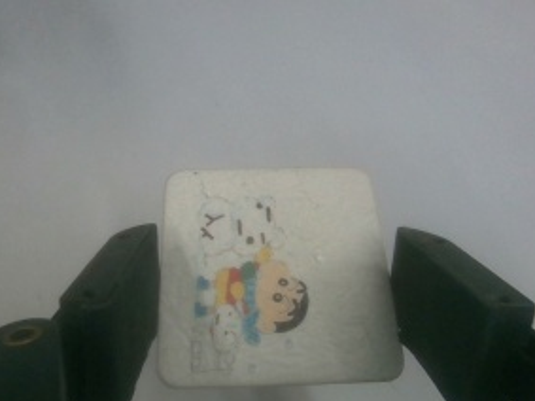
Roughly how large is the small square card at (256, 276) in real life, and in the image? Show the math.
Real span ~ 5.2 cm
Edges: (163, 279), (388, 274)
Apparent span = sqrt((388 - 163)**2 + (279 - 274)**2) = 225 px
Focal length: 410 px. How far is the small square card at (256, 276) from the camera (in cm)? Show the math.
Depth = focal length * real span / apparent span = 410 * 5.2 / 225 = 9.5 cm
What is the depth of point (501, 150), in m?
0.223
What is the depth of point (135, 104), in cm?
20.5
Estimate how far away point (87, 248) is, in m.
0.170
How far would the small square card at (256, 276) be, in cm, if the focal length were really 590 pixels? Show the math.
Depth = focal length * real span / apparent span = 590 * 5.2 / 225 = 13.6 cm
